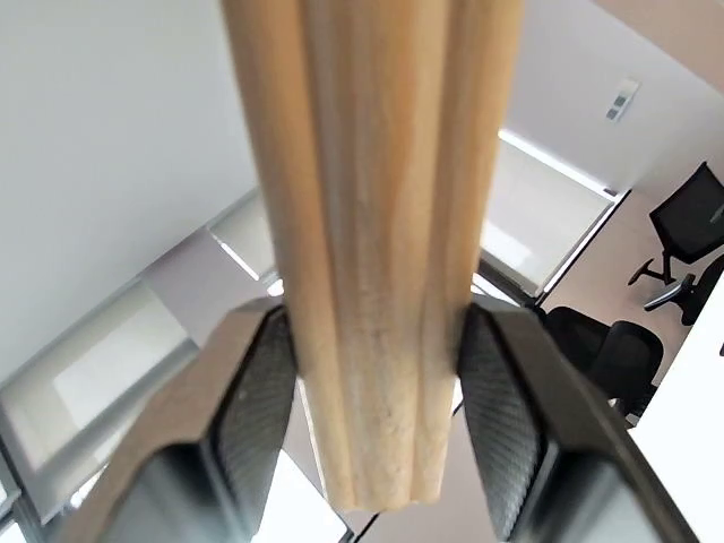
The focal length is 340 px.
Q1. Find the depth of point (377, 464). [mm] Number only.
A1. 106

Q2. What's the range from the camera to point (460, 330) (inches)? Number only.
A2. 3.3

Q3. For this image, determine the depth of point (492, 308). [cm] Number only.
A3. 7.7

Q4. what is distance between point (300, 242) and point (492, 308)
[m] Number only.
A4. 0.045

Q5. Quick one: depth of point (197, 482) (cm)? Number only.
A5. 5.5

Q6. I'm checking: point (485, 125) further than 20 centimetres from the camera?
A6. No.

